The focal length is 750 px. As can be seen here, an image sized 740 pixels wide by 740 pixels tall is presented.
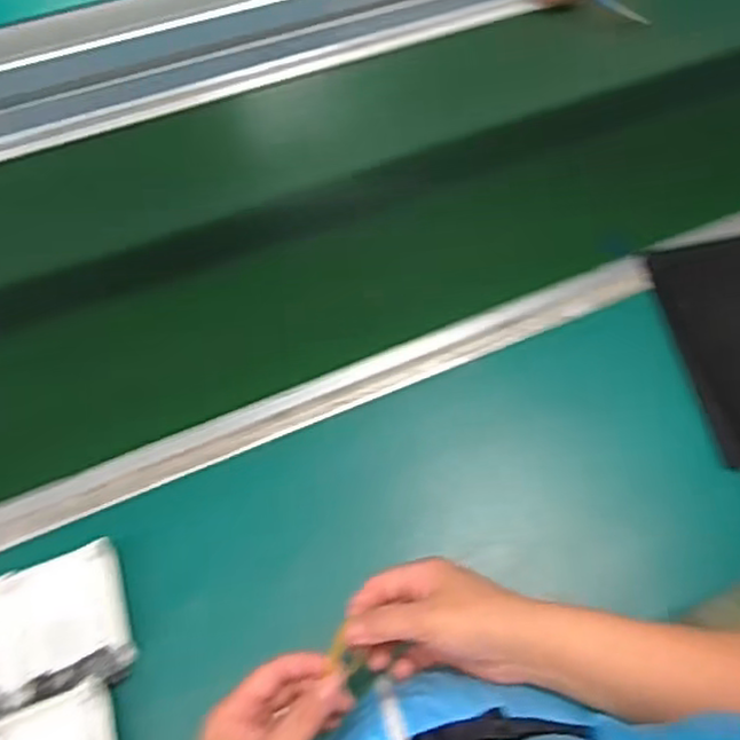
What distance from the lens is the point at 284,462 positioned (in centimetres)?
78.2

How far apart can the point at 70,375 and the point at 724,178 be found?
1.06 m

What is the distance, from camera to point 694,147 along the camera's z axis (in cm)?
118.4

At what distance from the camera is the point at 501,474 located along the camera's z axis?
775 mm

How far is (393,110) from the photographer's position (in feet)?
4.56

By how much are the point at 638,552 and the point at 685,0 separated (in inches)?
34.80

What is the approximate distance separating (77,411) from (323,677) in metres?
0.71

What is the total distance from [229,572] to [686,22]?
1059 millimetres

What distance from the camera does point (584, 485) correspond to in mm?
765

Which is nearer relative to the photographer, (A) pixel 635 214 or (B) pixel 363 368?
(B) pixel 363 368

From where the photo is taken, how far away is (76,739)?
68.0cm

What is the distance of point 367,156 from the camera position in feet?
4.71

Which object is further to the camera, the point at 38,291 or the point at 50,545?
the point at 38,291

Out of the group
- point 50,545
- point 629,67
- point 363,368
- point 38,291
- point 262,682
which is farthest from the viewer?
point 629,67

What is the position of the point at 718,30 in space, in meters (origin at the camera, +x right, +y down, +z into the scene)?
(0.570, -0.554, 1.102)

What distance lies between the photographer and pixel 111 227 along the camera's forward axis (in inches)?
52.54

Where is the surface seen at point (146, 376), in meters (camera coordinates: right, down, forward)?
(-0.310, 0.002, 1.120)

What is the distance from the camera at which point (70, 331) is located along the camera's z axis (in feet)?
3.47

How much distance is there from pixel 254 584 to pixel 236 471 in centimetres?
10.7

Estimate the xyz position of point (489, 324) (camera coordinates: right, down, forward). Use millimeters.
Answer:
(136, -52, 826)

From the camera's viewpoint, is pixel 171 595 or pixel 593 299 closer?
pixel 171 595

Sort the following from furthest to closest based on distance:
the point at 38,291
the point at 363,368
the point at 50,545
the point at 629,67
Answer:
the point at 629,67
the point at 38,291
the point at 363,368
the point at 50,545

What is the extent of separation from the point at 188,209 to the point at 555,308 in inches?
31.20
